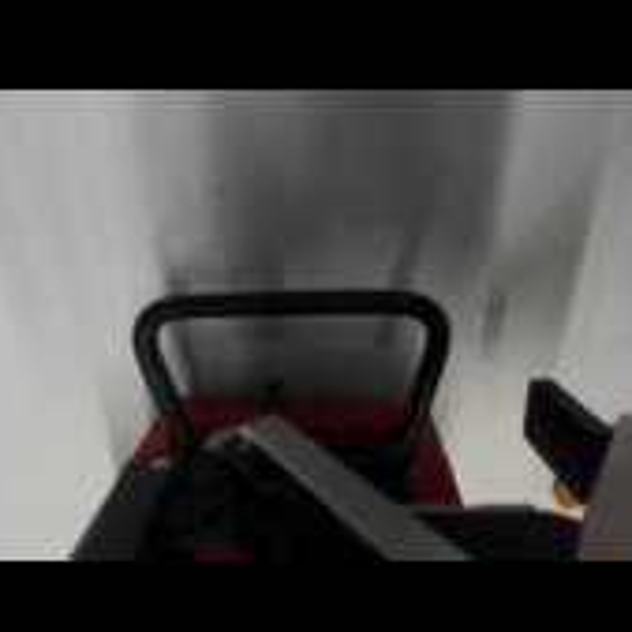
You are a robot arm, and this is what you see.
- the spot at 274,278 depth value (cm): 18.7
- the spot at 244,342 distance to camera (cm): 19.8
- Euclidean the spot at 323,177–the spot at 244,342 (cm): 7.7
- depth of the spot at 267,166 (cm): 17.1
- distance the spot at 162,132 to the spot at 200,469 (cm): 12.3
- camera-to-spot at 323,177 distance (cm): 17.2
